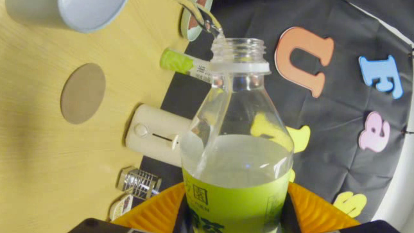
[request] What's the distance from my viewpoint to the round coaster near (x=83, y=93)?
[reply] 13.1 in
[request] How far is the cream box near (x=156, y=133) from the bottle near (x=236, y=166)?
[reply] 17.7 in
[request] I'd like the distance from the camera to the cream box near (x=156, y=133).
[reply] 20.5 in
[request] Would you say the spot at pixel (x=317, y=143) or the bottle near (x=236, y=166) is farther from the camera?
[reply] the spot at pixel (x=317, y=143)
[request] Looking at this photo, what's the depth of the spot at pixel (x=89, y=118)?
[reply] 15.3 in
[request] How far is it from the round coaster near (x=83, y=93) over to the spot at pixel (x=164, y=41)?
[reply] 14.5 in
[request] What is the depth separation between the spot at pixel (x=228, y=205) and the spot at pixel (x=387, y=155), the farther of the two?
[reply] 29.3 in
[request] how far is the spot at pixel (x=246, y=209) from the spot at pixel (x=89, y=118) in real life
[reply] 15.7 in
